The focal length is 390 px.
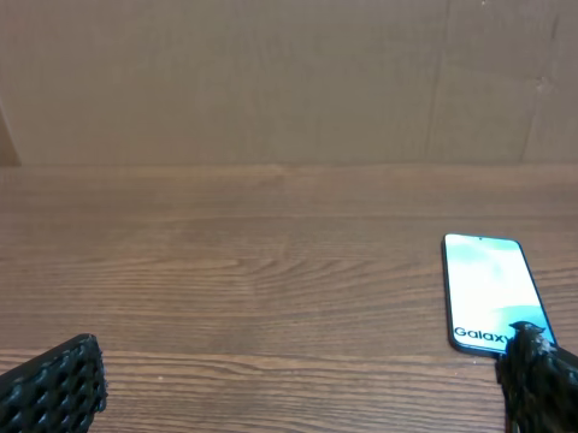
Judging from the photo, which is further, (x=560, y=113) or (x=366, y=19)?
(x=560, y=113)

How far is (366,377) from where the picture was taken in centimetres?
28.2

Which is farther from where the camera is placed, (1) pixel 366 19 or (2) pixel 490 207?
(1) pixel 366 19

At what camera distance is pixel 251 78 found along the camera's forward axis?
22.43 inches

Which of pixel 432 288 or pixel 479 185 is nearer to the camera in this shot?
pixel 432 288

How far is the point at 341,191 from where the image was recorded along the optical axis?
0.537 meters

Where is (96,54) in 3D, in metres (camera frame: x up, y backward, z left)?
(0.235, -0.567, 0.279)

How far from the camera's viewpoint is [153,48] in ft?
1.833

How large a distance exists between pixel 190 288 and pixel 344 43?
1.275 feet

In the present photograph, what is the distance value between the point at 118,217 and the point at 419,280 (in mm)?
371

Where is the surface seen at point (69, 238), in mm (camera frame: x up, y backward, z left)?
(-26, -460, 258)

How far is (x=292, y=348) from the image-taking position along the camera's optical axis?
1.009 feet

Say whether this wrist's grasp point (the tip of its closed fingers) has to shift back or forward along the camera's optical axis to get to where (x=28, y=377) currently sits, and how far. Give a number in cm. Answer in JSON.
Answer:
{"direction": "back", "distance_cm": 2.7}

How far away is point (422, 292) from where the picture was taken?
355mm

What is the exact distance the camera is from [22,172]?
0.642 meters

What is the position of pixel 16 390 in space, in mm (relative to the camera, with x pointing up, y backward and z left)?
(-29, -64, 45)

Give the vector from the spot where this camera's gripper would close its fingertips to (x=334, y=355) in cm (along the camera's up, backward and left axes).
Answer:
(-7.3, -20.4, -3.5)

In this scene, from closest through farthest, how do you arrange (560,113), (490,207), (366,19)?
(490,207)
(366,19)
(560,113)

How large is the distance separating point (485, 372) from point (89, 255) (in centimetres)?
39.6

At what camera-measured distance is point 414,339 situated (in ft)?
1.012

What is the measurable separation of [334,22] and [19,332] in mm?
504

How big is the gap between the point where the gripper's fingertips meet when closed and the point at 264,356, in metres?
0.219

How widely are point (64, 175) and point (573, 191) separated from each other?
2.447ft

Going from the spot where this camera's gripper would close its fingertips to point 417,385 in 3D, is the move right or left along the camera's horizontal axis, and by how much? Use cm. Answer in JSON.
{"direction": "right", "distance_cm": 9.0}

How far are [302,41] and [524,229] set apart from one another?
0.372 m

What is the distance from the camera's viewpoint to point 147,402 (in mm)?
272

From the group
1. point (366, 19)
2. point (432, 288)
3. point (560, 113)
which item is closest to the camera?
point (432, 288)
